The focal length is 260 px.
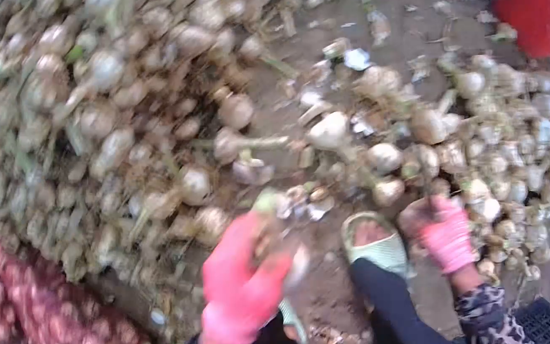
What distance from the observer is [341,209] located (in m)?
0.43

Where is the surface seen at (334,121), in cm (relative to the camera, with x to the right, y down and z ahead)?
(8.8, -7.7, 37.8)

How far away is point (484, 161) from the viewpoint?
336 millimetres

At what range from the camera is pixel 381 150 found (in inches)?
14.46

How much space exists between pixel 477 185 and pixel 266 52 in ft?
1.35

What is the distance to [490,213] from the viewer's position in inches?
12.74

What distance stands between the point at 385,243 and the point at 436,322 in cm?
32.8

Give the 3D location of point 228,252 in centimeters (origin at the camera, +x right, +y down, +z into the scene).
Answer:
(-4.0, 6.7, 20.8)

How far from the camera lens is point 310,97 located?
0.41 meters

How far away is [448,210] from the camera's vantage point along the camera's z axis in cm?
27.1

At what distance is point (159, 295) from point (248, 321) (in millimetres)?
405

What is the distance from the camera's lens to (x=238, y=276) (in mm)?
201

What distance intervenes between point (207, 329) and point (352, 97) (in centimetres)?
38.6

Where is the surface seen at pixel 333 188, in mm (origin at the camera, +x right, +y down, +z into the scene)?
(98, 27, 423)

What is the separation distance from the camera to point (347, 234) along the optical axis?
1.361 ft

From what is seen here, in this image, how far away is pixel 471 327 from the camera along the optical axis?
0.677 feet
